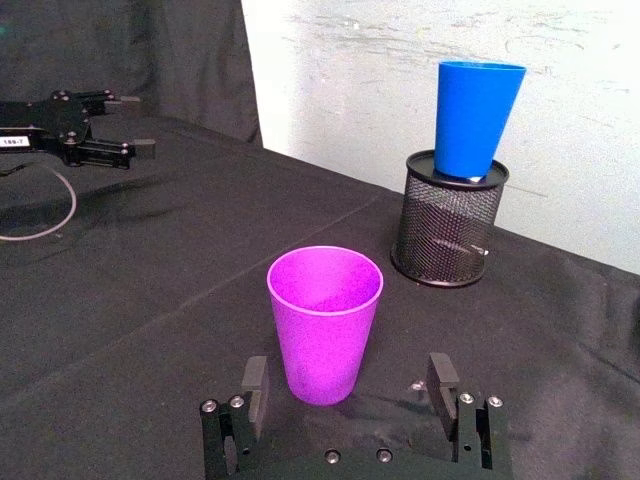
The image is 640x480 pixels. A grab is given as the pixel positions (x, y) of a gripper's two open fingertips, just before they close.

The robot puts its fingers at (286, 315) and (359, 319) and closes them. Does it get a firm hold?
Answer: No

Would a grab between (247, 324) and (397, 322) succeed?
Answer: Yes

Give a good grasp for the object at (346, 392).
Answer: [[250, 313], [395, 321]]

